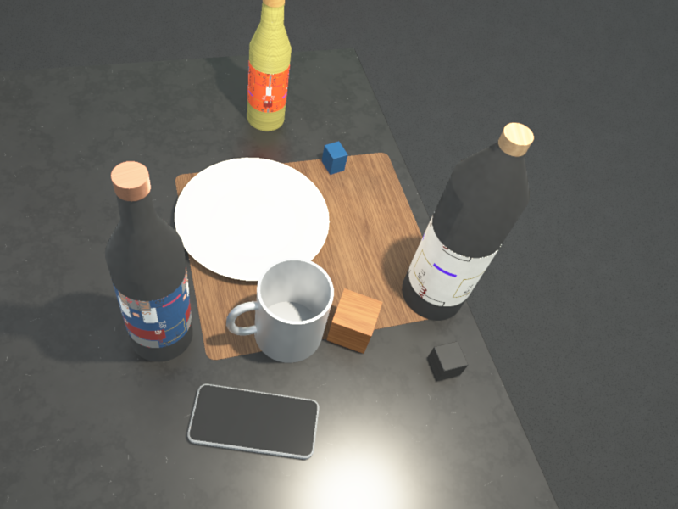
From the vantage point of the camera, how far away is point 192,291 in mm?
806

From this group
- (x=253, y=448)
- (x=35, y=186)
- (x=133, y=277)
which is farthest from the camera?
(x=35, y=186)

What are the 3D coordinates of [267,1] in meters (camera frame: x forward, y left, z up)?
(0.812, 0.095, 0.334)

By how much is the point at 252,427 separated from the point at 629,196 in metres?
1.64

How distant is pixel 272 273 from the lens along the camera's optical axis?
2.412 ft

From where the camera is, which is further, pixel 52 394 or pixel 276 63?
pixel 276 63

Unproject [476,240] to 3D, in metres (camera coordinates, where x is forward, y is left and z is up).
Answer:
(0.680, -0.152, 0.015)

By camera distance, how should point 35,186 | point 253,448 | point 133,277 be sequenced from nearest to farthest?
point 133,277, point 253,448, point 35,186

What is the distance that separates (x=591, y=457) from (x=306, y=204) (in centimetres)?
99.9

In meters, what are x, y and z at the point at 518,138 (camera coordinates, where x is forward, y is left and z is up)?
(0.601, -0.175, 0.113)

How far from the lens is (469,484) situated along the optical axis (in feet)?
2.36

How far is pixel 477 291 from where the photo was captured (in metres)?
1.65

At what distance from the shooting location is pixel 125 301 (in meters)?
0.63

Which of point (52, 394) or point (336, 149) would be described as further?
point (336, 149)

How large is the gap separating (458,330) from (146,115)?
58.0cm

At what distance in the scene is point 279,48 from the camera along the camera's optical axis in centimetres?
86.5

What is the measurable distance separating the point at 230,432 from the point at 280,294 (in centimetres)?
18.2

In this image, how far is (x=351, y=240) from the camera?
889 millimetres

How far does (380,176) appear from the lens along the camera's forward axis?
0.97m

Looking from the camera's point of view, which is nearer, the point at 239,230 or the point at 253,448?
the point at 253,448

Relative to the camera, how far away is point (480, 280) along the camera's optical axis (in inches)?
65.85

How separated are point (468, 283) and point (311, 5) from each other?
1.77 m

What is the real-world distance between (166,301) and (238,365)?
16.0 centimetres
